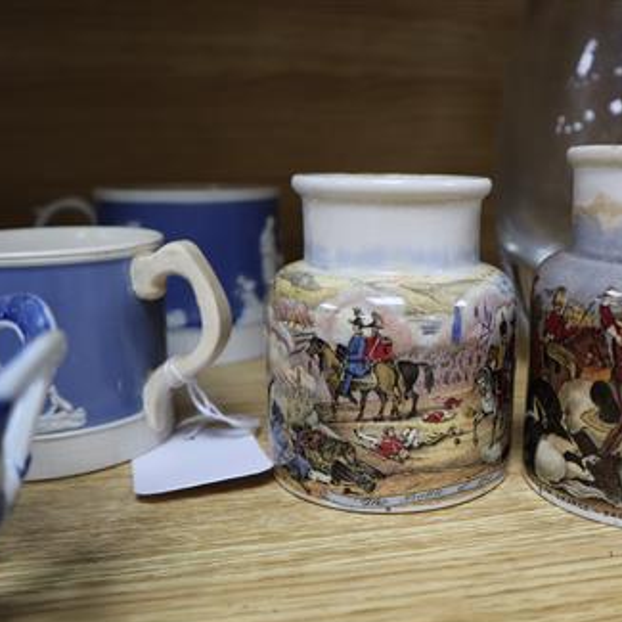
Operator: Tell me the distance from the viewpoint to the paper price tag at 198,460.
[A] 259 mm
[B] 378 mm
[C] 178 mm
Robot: B
